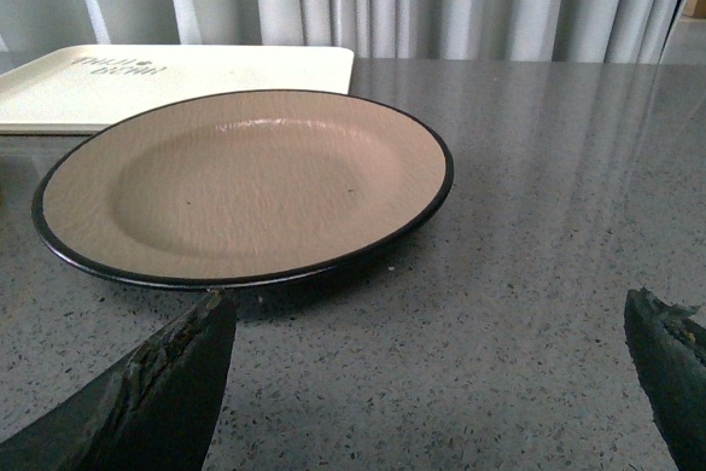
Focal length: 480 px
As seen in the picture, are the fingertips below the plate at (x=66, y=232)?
Yes
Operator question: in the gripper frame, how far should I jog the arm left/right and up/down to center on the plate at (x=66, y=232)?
15.1 centimetres to the left / 5.3 centimetres down
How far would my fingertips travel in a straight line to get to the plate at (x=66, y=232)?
Approximately 19.0 centimetres
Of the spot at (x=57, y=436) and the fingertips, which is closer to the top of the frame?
The fingertips
